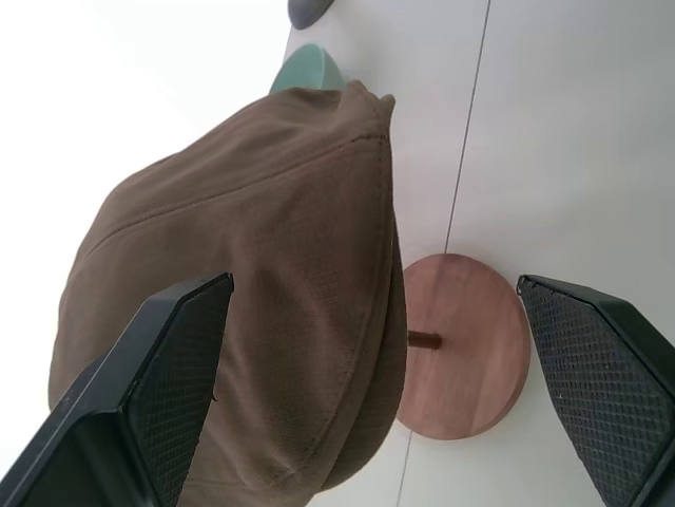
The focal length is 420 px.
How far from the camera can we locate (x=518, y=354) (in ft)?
0.926

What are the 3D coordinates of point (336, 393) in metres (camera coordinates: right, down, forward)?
(0.000, 0.038, 0.114)

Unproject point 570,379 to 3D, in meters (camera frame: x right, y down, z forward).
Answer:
(0.047, 0.025, 0.082)

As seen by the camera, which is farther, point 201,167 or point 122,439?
point 201,167

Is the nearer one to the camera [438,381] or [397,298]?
[397,298]

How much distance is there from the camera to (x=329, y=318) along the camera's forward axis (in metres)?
0.117

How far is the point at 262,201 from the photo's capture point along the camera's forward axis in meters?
0.137

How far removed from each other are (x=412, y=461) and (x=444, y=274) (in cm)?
15.6

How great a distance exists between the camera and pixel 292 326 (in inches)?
4.60

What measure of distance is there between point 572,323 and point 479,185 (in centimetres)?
28.3

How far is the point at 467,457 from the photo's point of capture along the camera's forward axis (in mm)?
303

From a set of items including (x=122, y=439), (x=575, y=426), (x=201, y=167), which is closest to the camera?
(x=122, y=439)

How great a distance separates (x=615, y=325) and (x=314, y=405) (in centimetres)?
7.7

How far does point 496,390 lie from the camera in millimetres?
289

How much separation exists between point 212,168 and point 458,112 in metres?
0.293

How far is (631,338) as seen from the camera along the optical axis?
6.8cm

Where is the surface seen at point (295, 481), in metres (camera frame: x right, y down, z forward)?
(-0.011, 0.063, 0.115)

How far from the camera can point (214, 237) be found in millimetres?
138

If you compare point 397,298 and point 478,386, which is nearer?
point 397,298

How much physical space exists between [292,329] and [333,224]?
0.033 meters

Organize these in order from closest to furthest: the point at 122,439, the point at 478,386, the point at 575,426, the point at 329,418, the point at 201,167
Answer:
the point at 122,439 < the point at 575,426 < the point at 329,418 < the point at 201,167 < the point at 478,386

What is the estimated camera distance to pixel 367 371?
113 mm
